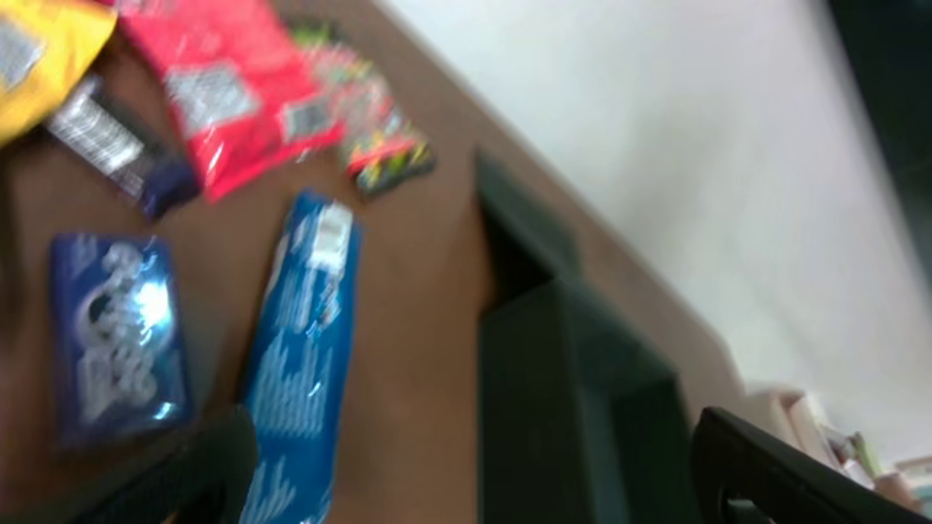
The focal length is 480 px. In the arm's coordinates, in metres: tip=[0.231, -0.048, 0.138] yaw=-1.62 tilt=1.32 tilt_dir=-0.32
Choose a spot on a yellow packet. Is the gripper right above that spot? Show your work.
Yellow packet: at (56, 31)
Spot straight below the gripper: below the picture
Error right in the picture ≈ -0.126 m
Error up in the picture ≈ 0.155 m
Picture right, in the arm's axes = (cos(yaw), sin(yaw)) = (cos(-1.62), sin(-1.62)) = (-0.049, -0.999)
Picture up, in the arm's axes = (-sin(yaw), cos(yaw)) = (0.999, -0.049)
Move = error right * picture right + error up * picture up = -0.126 * (-0.049, -0.999) + 0.155 * (0.999, -0.049) = (0.161, 0.118) m
Target = tip + move = (0.231, -0.048) + (0.161, 0.118) = (0.392, 0.070) m
Distance to move = sqrt(0.161^2 + 0.118^2) = 0.200 m
Lined up (within 0.02 m)? 0.200 >= 0.02, so no
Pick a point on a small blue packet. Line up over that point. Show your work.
Small blue packet: at (299, 358)
Spot straight below the gripper: below the picture
Error right in the picture ≈ 0.014 m
Error up in the picture ≈ 0.069 m
Picture right, in the arm's axes = (cos(yaw), sin(yaw)) = (cos(-1.62), sin(-1.62)) = (-0.049, -0.999)
Picture up, in the arm's axes = (-sin(yaw), cos(yaw)) = (0.999, -0.049)
Move = error right * picture right + error up * picture up = 0.014 * (-0.049, -0.999) + 0.069 * (0.999, -0.049) = (0.068, -0.017) m
Target = tip + move = (0.231, -0.048) + (0.068, -0.017) = (0.299, -0.065) m
Distance to move = sqrt(0.068^2 + (-0.017)^2) = 0.070 m
Lined up before the move (within 0.02 m)? 0.070 >= 0.02, so no
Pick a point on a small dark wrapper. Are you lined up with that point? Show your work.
Small dark wrapper: at (95, 125)
Spot straight below the gripper: below the picture
Error right in the picture ≈ -0.099 m
Error up in the picture ≈ 0.143 m
Picture right, in the arm's axes = (cos(yaw), sin(yaw)) = (cos(-1.62), sin(-1.62)) = (-0.049, -0.999)
Picture up, in the arm's axes = (-sin(yaw), cos(yaw)) = (0.999, -0.049)
Move = error right * picture right + error up * picture up = -0.099 * (-0.049, -0.999) + 0.143 * (0.999, -0.049) = (0.148, 0.092) m
Target = tip + move = (0.231, -0.048) + (0.148, 0.092) = (0.379, 0.044) m
Distance to move = sqrt(0.148^2 + 0.092^2) = 0.174 m
Lined up (within 0.02 m)? 0.174 >= 0.02, so no
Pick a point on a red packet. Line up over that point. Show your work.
Red packet: at (214, 44)
Spot straight below the gripper: below the picture
Error right in the picture ≈ -0.085 m
Error up in the picture ≈ 0.220 m
Picture right, in the arm's axes = (cos(yaw), sin(yaw)) = (cos(-1.62), sin(-1.62)) = (-0.049, -0.999)
Picture up, in the arm's axes = (-sin(yaw), cos(yaw)) = (0.999, -0.049)
Move = error right * picture right + error up * picture up = -0.085 * (-0.049, -0.999) + 0.220 * (0.999, -0.049) = (0.224, 0.074) m
Target = tip + move = (0.231, -0.048) + (0.224, 0.074) = (0.455, 0.026) m
Distance to move = sqrt(0.224^2 + 0.074^2) = 0.236 m
Lined up before the move (within 0.02 m)? 0.236 >= 0.02, so no
